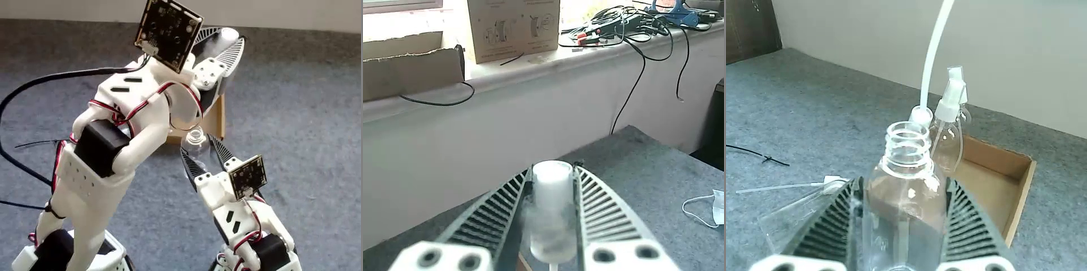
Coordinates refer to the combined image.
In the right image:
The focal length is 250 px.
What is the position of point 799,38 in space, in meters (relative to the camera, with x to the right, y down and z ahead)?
(-0.299, -0.255, 0.672)

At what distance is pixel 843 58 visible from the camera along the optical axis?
626 mm

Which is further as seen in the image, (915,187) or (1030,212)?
(1030,212)

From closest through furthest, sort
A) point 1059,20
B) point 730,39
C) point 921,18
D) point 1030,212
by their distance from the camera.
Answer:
1. point 1030,212
2. point 1059,20
3. point 921,18
4. point 730,39

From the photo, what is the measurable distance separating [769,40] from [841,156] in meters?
0.504

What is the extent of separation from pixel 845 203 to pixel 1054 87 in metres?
0.425

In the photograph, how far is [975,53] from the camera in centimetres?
45.8

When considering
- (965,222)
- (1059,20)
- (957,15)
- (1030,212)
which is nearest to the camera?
(965,222)

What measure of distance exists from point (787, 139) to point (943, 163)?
0.251 m

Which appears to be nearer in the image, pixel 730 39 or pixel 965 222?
pixel 965 222

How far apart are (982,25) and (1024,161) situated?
24.3 centimetres

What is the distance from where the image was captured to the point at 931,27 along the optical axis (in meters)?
0.478

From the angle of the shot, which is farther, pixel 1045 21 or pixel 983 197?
pixel 1045 21

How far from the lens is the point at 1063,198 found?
326 millimetres

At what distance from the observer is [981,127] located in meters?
0.447

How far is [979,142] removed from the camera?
0.351m

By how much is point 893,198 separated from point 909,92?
1.470 ft

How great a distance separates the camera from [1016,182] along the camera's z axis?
0.342 meters

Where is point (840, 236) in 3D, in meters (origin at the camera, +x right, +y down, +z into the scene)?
(-0.025, 0.035, 0.088)

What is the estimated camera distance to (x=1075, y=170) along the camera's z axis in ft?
1.211

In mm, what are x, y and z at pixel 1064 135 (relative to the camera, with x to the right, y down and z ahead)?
(260, 0, 438)

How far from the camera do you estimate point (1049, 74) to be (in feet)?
1.359

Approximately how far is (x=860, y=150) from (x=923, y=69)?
0.237m
